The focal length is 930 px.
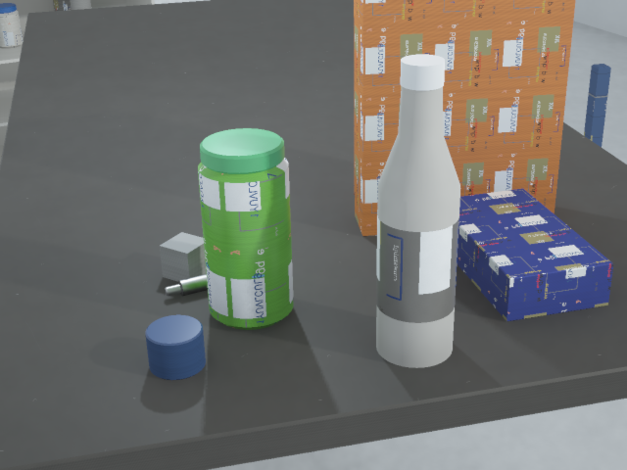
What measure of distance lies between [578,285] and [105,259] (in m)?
0.432

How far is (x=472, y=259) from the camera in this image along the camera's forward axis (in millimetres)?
819

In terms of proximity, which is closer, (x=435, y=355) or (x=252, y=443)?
(x=252, y=443)

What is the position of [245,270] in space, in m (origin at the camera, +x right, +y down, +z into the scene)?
(-0.054, 0.028, 0.732)

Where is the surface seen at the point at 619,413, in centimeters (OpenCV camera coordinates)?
(59.8, 34.9, 181.6)

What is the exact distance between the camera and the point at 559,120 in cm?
88.7

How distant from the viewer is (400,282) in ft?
2.231

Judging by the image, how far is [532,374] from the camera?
0.697 m

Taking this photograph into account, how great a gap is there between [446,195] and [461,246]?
0.641 feet

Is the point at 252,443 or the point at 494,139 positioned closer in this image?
the point at 252,443

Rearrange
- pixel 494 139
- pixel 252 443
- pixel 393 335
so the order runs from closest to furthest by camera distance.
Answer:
pixel 252 443 → pixel 393 335 → pixel 494 139

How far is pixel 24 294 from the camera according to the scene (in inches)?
32.49

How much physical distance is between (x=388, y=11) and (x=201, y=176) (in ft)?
0.786

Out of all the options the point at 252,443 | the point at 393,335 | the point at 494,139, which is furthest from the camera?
the point at 494,139

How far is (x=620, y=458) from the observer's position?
1.696 m

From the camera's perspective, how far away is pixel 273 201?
71.6 centimetres

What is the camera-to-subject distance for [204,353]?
712 mm

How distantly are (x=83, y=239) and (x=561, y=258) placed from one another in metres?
0.460

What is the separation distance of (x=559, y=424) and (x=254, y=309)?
1.204 meters

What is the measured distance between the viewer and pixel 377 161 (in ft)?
2.892

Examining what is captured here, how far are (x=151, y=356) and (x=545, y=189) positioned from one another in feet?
1.426

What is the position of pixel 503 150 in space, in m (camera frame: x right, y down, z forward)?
(0.182, -0.081, 0.893)
